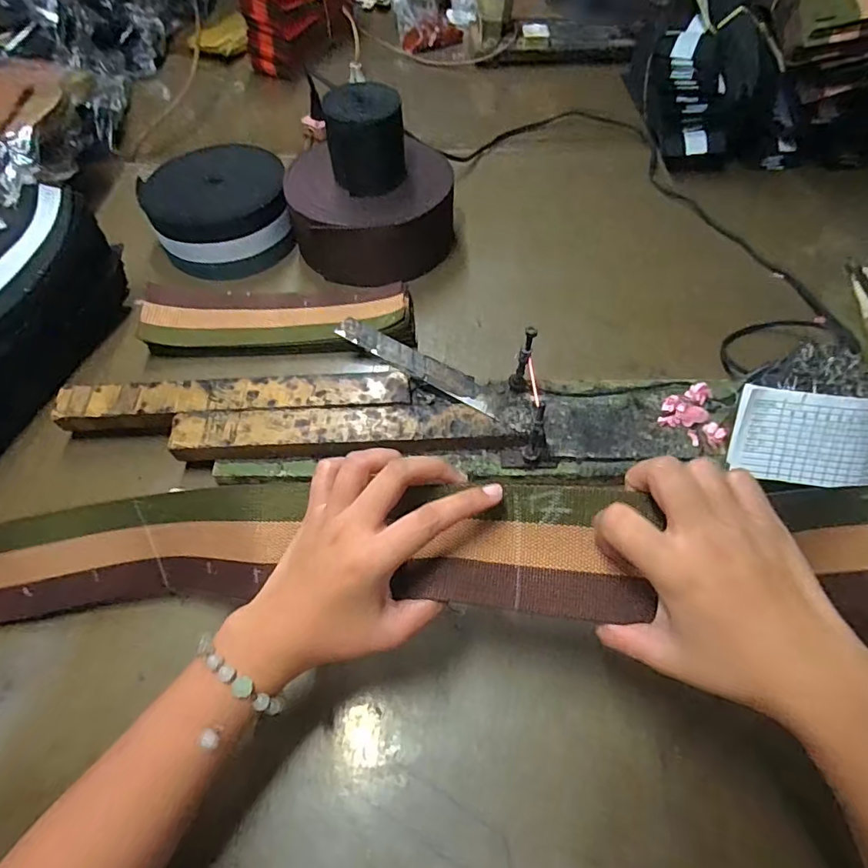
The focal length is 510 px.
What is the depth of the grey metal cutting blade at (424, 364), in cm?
48.1
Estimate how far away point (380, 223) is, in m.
0.557
